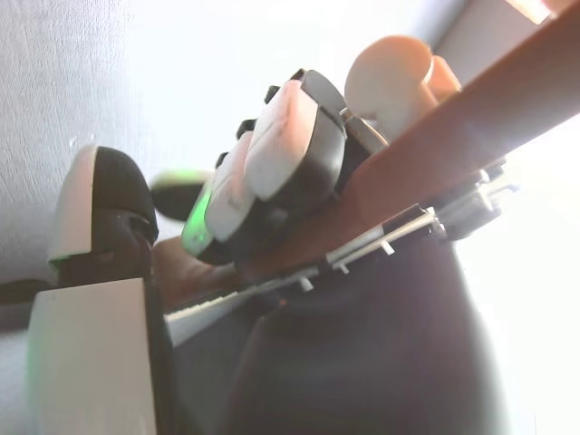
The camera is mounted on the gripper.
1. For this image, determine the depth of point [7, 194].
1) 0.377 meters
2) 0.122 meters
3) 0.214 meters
2
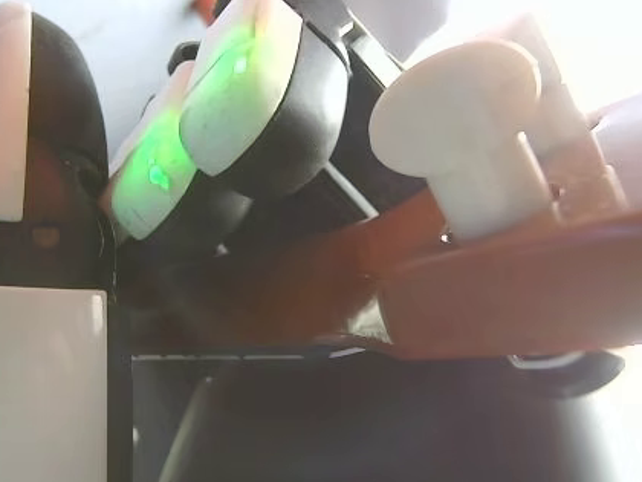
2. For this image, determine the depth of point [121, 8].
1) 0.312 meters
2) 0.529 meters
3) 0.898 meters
1
